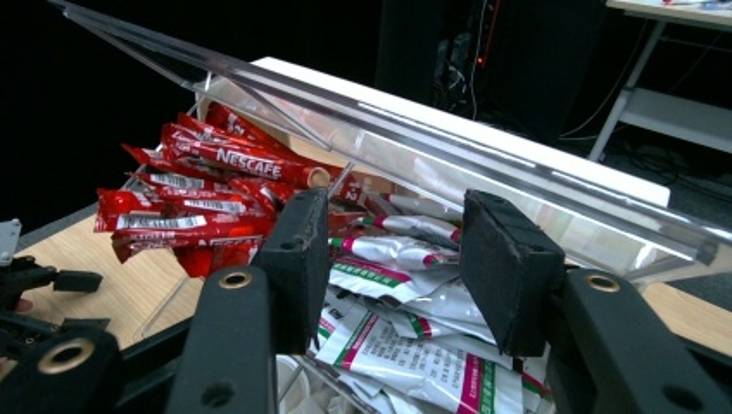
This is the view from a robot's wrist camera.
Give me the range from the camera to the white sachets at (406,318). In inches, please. approximately 6.8 inches
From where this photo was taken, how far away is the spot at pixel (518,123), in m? approximately 1.763 meters
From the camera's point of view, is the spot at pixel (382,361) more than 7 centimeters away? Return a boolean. true
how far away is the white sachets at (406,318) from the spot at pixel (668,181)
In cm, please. approximately 195.8 centimeters
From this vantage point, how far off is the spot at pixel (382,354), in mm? approximately 156 millimeters
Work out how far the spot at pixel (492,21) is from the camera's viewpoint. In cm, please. approximately 174.1 centimeters
